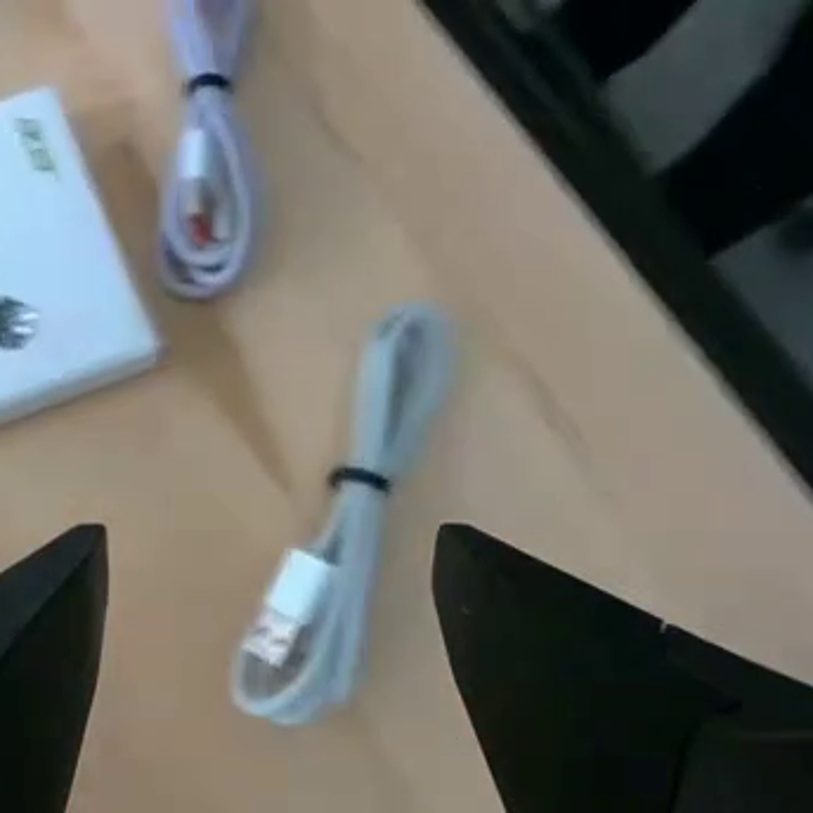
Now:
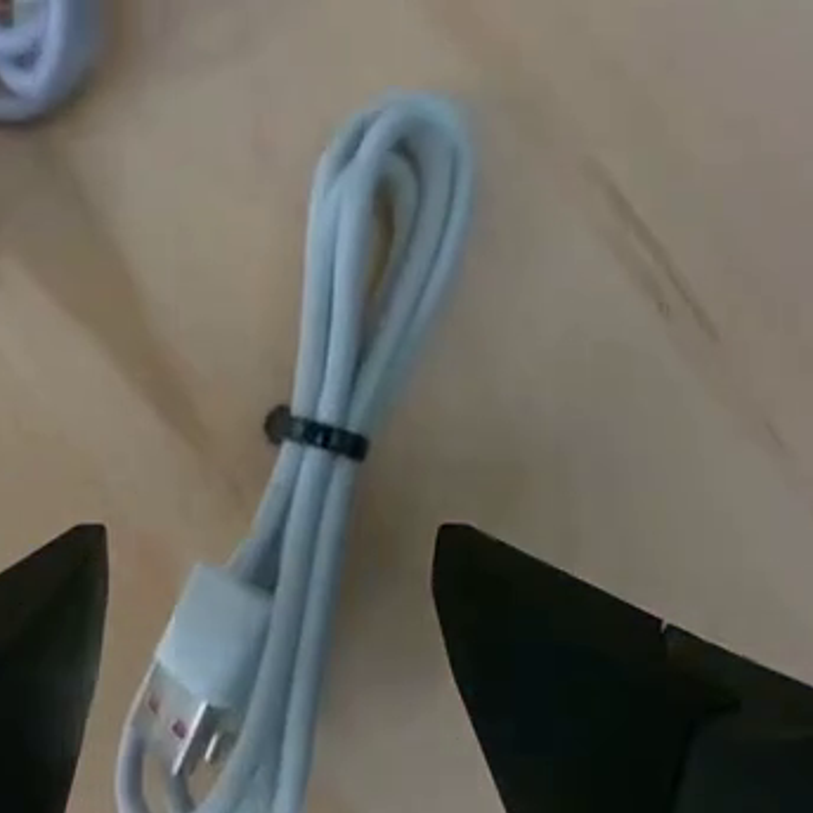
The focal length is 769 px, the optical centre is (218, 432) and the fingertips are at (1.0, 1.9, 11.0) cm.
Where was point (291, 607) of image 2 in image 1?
[348, 576]
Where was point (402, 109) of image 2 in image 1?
[414, 316]
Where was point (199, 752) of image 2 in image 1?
[290, 654]
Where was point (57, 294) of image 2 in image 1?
[209, 395]
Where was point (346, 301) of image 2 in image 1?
[384, 402]
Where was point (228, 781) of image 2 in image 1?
[306, 674]
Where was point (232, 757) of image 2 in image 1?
[309, 660]
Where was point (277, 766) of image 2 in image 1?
[339, 673]
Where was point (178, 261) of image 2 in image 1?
[281, 383]
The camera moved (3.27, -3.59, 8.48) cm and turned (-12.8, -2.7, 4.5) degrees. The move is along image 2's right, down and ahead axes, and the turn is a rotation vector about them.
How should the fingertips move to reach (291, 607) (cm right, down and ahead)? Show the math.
Match in image 1: (348, 576)
Lens distortion: small
Without the rotation = (348, 576) rotated by (12.8, 2.7, -4.5) degrees = (388, 391)
Shift in y = 391 - 607 = -216 px
Pixels from centre = 391 - 432 = -41 px
Depth = (focal length * move down - pixels from centre * move ahead) / shift = (769 * (-3.59) - (-41) * 8.48) / (-216) = (-2760.71 - (-347.68)) / (-216) = -2413.03 / (-216) = 11.2 cm
Right of the camera = (x - centre x) * depth / focal length = (291 - 218) * 11.2 / 769 = 1.1 cm
Down from the camera = (y - centre y) * depth / focal length = (607 - 432) * 11.2 / 769 = 2.5 cm
From the fingertips = (right, down, depth) - fingertips = (1.1, 2.5, 11.2) - (1.0, 1.9, 11.0) = (0.1, 0.6, 0.2) cm
Is that point where the fingertips would close? yes
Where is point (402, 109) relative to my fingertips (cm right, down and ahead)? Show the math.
Match in image 1: (414, 316)
Lens distortion: small
Without the rotation = (414, 316) rotated by (12.8, 2.7, -4.5) degrees = (450, 110)
Shift in x = 450 - 402 = 48 px
Pixels from centre = 450 - 218 = 232 px
Depth = (focal length * move right - pixels from centre * move ahead) / shift = (769 * 3.27 - 232 * 8.48) / 48 = (2514.63 - 1967.36) / 48 = 547.27 / 48 = 11.4 cm
Right of the camera = (x - centre x) * depth / focal length = (402 - 218) * 11.4 / 769 = 2.7 cm
Down from the camera = (y - centre y) * depth / focal length = (109 - 432) * 11.4 / 769 = -4.8 cm
From the fingertips = (right, down, depth) - fingertips = (2.7, -4.8, 11.4) - (1.0, 1.9, 11.0) = (1.7, -6.7, 0.4) cm
Is that point where the fingertips would close? no
